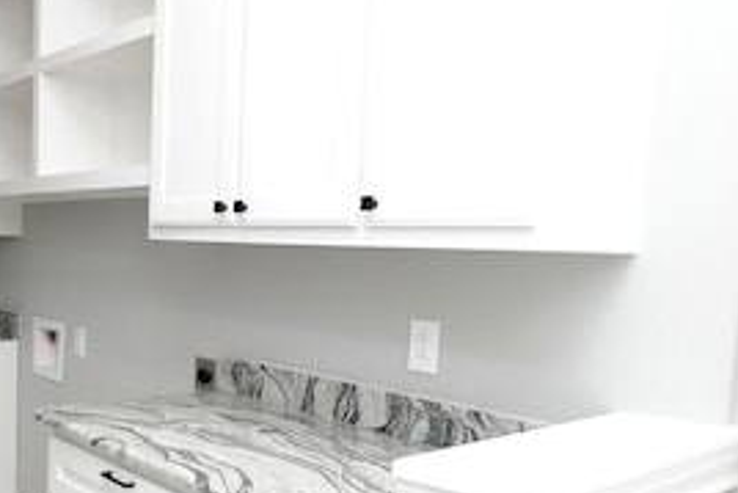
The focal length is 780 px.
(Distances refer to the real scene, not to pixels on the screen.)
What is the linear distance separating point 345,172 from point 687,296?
0.66 m

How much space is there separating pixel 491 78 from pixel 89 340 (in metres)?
2.04

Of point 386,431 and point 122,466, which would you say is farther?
point 386,431

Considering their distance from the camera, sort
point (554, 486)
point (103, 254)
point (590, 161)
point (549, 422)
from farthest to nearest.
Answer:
point (103, 254) → point (549, 422) → point (590, 161) → point (554, 486)

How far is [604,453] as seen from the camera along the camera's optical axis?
1298 millimetres

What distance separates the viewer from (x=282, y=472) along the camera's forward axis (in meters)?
1.53

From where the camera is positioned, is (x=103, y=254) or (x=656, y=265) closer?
(x=656, y=265)

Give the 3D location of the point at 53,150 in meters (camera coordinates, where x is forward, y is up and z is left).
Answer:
(2.57, 0.34, 1.10)

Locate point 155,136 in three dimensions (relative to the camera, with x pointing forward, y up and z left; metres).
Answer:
(2.08, 0.30, 0.59)

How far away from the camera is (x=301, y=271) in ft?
7.21

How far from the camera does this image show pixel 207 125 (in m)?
1.93

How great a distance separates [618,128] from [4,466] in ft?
9.83

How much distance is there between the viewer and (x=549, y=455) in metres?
1.25

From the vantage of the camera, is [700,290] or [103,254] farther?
[103,254]

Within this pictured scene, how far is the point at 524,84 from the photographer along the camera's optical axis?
4.82 ft

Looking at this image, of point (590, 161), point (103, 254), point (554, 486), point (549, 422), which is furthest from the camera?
point (103, 254)

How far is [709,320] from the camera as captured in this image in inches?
60.4

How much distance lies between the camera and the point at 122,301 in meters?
2.78

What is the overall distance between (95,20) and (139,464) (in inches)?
67.2

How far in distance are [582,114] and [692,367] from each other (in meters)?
0.50

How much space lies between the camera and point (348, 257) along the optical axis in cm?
209

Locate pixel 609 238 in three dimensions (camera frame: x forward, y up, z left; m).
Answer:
(1.50, 0.01, -0.40)

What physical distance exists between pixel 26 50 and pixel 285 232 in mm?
2064
